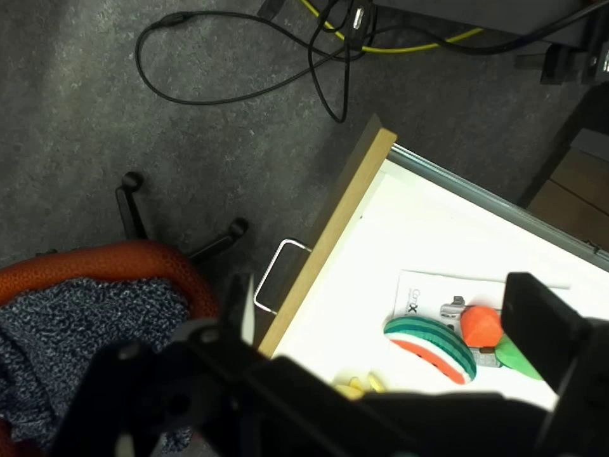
The spot at pixel (176, 19) appears at a camera distance of 1.22 m.
The distance from the camera to the spot at pixel (136, 211) minus the distance to the spot at pixel (169, 351) comes out to 1.22 m.
Between the spot at pixel (226, 158) and the spot at pixel (176, 19), the distance is 0.39 m.
The camera sees the spot at pixel (376, 89) at a depth of 1.22 m.
The spot at pixel (226, 158) appears at a camera distance of 1.34 m.
The image puts the spot at pixel (363, 153) at a depth of 0.48 m.
The direct distance between the spot at pixel (363, 153) and the spot at pixel (169, 351) works out to 0.39 m.
